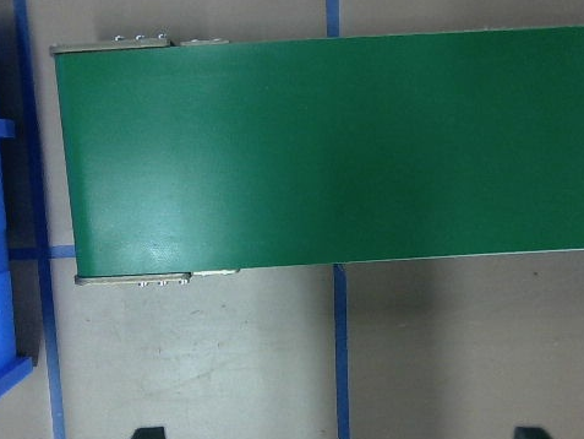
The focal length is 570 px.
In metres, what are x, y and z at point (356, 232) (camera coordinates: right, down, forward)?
(0.044, 0.009, 0.386)

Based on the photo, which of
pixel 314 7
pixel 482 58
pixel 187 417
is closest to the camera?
pixel 482 58

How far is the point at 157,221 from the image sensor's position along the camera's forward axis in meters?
0.39

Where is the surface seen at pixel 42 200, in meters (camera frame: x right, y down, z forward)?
(-0.200, -0.015, 0.459)

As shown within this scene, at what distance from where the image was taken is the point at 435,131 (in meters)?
0.38

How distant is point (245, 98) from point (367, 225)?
0.387ft

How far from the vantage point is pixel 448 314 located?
1.528 ft

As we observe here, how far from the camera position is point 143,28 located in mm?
446

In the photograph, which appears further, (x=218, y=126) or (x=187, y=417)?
(x=187, y=417)

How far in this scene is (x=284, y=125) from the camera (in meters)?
0.38

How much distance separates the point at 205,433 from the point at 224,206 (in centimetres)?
21.2

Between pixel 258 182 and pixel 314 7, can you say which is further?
pixel 314 7

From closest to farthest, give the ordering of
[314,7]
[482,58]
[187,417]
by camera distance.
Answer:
[482,58]
[314,7]
[187,417]

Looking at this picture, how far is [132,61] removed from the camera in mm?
376

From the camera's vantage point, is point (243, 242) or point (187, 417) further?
point (187, 417)

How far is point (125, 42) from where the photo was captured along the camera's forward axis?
1.241 ft

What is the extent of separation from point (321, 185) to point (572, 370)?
0.910ft

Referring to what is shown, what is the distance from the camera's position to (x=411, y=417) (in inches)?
18.67

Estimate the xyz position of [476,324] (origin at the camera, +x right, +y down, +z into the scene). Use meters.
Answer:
(0.154, 0.087, 0.467)

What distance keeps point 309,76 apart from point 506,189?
0.15 metres

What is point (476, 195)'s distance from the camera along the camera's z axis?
384 mm

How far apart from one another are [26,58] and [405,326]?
1.217 feet

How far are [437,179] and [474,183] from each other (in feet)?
0.08
